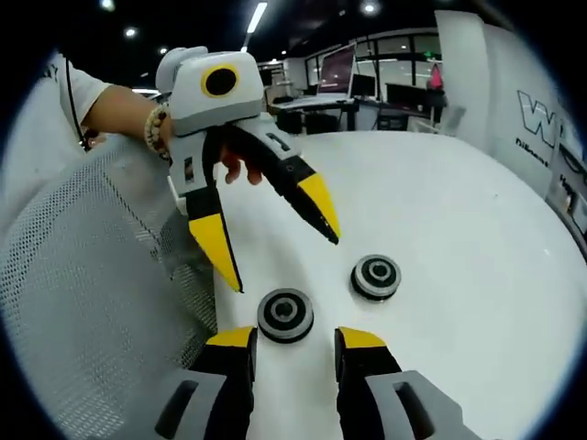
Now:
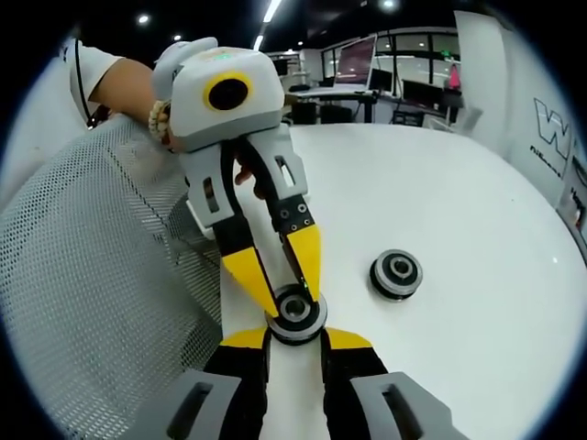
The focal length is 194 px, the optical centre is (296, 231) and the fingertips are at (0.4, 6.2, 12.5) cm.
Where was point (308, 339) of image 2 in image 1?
[297, 337]
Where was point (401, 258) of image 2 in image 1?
[379, 263]
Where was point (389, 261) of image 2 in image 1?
[368, 266]
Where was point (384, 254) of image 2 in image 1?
[363, 259]
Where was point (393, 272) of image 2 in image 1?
[371, 276]
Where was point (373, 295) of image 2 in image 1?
[355, 297]
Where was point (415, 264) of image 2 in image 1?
[393, 267]
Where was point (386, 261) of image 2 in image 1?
[365, 266]
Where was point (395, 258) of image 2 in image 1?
[374, 263]
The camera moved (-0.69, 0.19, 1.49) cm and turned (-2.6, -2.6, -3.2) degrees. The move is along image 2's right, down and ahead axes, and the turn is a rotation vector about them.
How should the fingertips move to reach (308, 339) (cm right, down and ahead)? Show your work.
In image 1: (297, 337)
Lens distortion: too large to triangulate
Depth ≈ 11.4 cm
Right of the camera ≈ 0.8 cm
Down from the camera ≈ 7.1 cm
Offset = (right, down, depth) − fingertips = (0.8, 7.1, 11.4) − (0.4, 6.2, 12.5) = (0.4, 0.9, -1.1) cm
If I closed now, would that point be between the fingertips? yes
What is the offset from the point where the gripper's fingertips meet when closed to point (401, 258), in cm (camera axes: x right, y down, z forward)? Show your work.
In image 1: (379, 263)
Lens distortion: too large to triangulate
Depth ≈ 13.9 cm
Right of the camera ≈ 8.5 cm
Down from the camera ≈ 2.2 cm
Offset = (right, down, depth) − fingertips = (8.5, 2.2, 13.9) − (0.4, 6.2, 12.5) = (8.1, -4.0, 1.4) cm
If I closed now, would that point be between the fingertips? no
